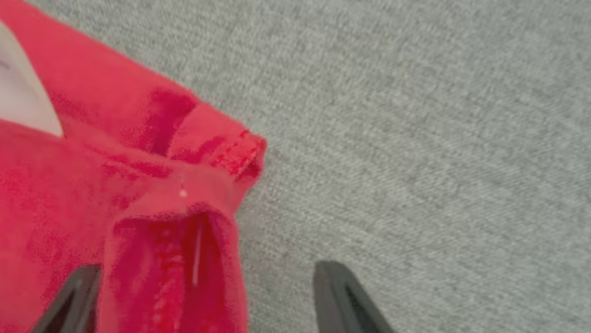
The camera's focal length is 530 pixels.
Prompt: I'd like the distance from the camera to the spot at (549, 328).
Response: 5 inches

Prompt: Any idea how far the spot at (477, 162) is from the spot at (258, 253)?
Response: 2 inches

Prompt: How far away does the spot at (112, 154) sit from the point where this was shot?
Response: 5 inches

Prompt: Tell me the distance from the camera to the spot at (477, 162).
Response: 6 inches

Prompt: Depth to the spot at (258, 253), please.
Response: 5 inches

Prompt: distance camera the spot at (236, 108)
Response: 5 inches

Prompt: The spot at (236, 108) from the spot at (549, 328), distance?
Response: 4 inches

